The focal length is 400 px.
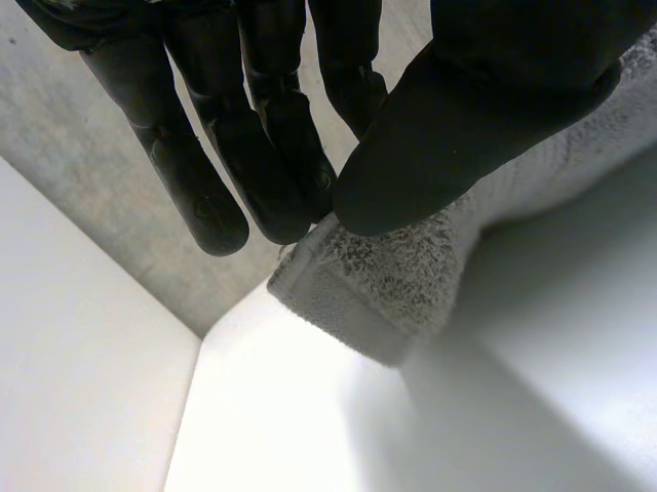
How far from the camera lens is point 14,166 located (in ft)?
1.834

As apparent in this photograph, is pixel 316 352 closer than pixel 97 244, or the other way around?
pixel 316 352

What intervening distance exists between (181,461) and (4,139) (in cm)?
49.5

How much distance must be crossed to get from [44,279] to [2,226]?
3.06 inches

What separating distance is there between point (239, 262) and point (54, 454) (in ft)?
1.206

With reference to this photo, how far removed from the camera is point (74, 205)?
587mm

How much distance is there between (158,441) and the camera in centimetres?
41.9

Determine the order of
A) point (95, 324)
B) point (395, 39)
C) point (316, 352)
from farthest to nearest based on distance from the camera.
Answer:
point (395, 39) > point (95, 324) > point (316, 352)

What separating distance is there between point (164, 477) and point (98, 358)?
0.482ft

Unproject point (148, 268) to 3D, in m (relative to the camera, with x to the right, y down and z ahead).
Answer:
(-0.284, 0.029, 0.630)

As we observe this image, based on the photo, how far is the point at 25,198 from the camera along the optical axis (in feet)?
1.712

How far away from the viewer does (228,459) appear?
0.329 metres

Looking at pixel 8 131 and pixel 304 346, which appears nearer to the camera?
pixel 304 346

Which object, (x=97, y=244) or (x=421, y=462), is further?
(x=97, y=244)

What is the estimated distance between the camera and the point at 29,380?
35.1 centimetres

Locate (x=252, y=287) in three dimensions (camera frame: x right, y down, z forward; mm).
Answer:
(-128, 63, 665)

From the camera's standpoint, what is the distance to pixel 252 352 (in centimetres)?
46.7

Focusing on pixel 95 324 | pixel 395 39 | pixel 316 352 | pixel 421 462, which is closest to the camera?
pixel 421 462

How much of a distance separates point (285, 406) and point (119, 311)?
12.54 inches

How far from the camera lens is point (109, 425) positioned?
0.386 m

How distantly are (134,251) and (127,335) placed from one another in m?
0.162

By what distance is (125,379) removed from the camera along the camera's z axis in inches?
17.63

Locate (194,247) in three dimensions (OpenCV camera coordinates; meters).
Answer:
(-0.213, -0.003, 0.634)
